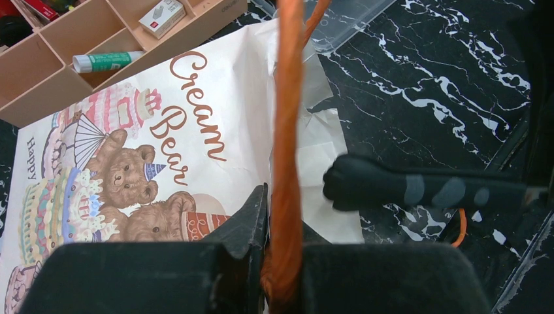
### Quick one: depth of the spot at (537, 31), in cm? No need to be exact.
17 centimetres

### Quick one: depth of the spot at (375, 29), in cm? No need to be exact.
40 centimetres

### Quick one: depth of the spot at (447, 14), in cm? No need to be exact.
41 centimetres

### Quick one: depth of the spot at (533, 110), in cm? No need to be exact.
18 centimetres

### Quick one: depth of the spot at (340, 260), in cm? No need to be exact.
3 centimetres

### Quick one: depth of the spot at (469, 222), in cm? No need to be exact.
31 centimetres

